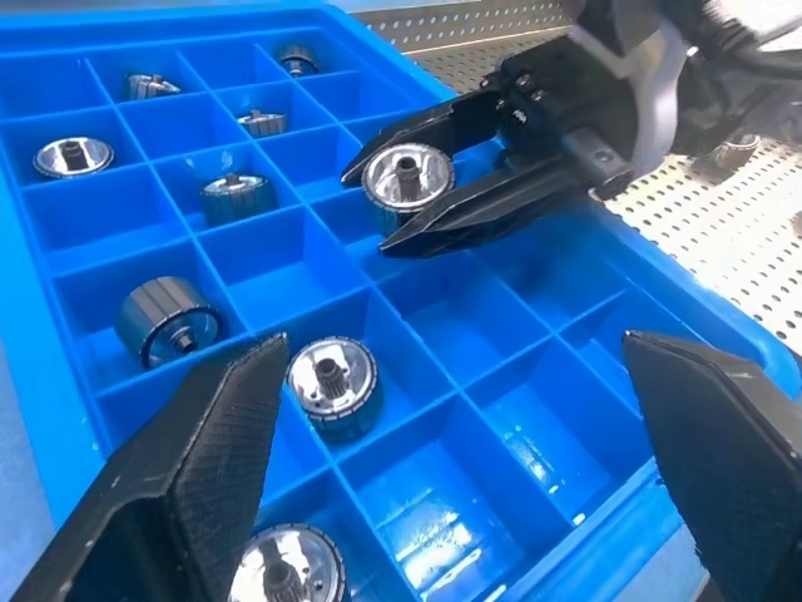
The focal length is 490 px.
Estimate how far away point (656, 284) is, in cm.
21.7
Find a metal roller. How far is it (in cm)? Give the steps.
Location: (168, 320)
Edge pixels: (123, 341), (206, 299)
Apparent size = √((206 - 123)² + (341 - 299)²) = 93 px
Actual size ≈ 3.4 cm
Distance from the camera = focal length · actual size / apparent size = 490 · 3.4 / 93 = 17.9 cm
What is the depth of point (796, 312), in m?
0.332
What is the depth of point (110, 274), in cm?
19.1
